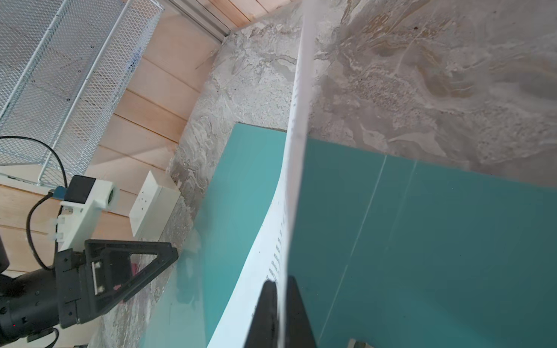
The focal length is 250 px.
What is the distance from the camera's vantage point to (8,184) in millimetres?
448

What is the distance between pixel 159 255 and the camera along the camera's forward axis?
27.7cm

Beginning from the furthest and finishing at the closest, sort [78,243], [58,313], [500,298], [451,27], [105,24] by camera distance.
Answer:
[105,24], [78,243], [58,313], [451,27], [500,298]

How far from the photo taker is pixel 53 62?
16.43 inches

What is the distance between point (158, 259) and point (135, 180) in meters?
0.354

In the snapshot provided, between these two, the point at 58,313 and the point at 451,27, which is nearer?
the point at 451,27

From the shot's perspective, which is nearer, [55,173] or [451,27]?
[451,27]

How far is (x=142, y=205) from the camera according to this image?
0.420 meters

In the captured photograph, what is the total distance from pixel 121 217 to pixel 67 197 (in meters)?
0.305

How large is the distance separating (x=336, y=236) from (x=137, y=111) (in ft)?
1.702

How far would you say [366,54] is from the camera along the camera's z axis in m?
0.223

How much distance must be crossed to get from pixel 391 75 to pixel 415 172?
8.1 cm

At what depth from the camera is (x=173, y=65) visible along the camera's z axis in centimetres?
54.9

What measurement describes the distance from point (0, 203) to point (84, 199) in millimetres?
317

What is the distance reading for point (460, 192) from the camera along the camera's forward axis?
0.142 meters

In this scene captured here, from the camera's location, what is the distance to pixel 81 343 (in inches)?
22.66

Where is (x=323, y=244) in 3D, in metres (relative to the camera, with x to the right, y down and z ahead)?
(0.033, 0.049, 0.195)

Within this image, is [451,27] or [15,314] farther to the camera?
[15,314]

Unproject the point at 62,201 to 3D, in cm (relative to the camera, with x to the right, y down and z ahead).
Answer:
(-24.6, 2.9, 28.5)

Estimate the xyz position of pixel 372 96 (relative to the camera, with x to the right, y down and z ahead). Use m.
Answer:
(0.077, -0.061, 0.205)

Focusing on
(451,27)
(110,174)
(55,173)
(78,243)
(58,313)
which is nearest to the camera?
(451,27)

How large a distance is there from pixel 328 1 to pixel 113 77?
356 millimetres

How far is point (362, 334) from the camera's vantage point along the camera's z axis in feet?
0.520
